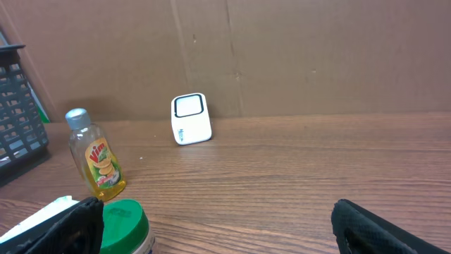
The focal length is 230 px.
In gripper coordinates, how is the green-lidded jar located at (x=129, y=238) offset from the fingertips?
(A) left: 94 mm; down: 125 mm; forward: 86 mm
(B) right: 94 mm; down: 125 mm; forward: 86 mm
(C) right: 94 mm; up: 125 mm; forward: 86 mm
(D) left: 94 mm; up: 125 mm; forward: 86 mm
-> (A)
With 100 mm more along my pointing direction, would I still be short of the bottle located at (x=94, y=158)?
(A) No
(B) Yes
-> (B)
